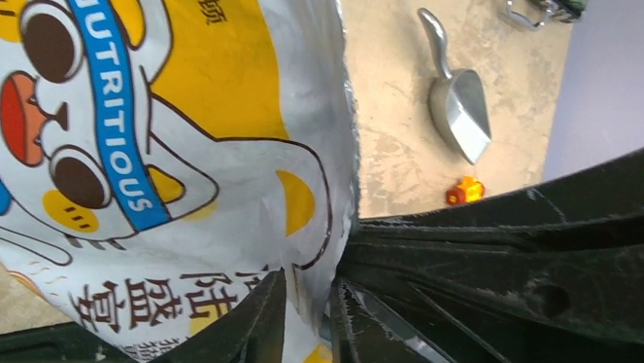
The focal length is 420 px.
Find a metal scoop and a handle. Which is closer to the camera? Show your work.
Metal scoop: at (456, 92), depth: about 52.6 cm
Handle: at (436, 32), depth: about 46.2 cm
Comparison: 46.2 < 52.6
Answer: handle
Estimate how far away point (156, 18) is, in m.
0.128
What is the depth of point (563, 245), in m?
0.105
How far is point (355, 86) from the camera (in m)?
0.471
